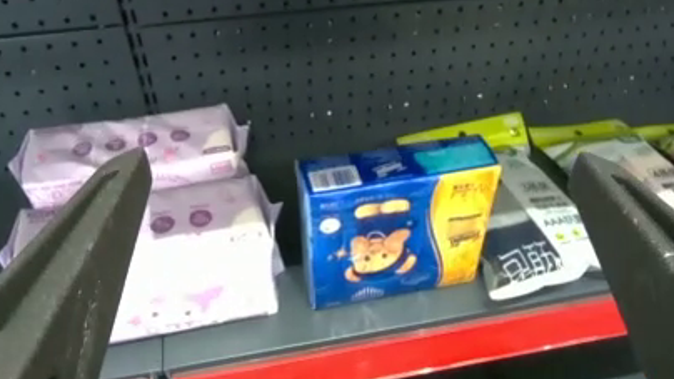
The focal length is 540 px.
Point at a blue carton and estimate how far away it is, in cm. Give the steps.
Location: (399, 224)
Opposite edges: (303, 235), (489, 207)
Apparent size = √((489 - 303)² + (235 - 207)²) = 188 px
True size ≈ 16.2 cm
Depth = focal length · true size / apparent size = 540 · 16.2 / 188 = 46.5 cm
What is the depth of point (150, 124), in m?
0.561
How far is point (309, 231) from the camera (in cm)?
44.0
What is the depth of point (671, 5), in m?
0.646
